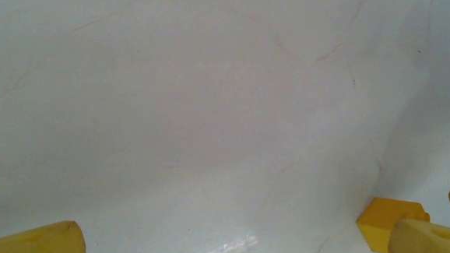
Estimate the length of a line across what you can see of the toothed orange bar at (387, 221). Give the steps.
True size ~ 4.6 cm
Opposite edges: (365, 240), (410, 202)
Size in the image = sqrt((410 - 365)**2 + (240 - 202)**2) = 59 px
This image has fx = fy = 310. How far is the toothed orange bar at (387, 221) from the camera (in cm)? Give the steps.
Distance from the camera = focal length * true size / size in the image = 310 * 4.6 / 59 = 24.2 cm
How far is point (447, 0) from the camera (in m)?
0.35
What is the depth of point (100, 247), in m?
0.15
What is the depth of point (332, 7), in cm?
25.2
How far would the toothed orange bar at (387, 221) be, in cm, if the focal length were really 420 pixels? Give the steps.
Distance from the camera = focal length * true size / size in the image = 420 * 4.6 / 59 = 32.7 cm
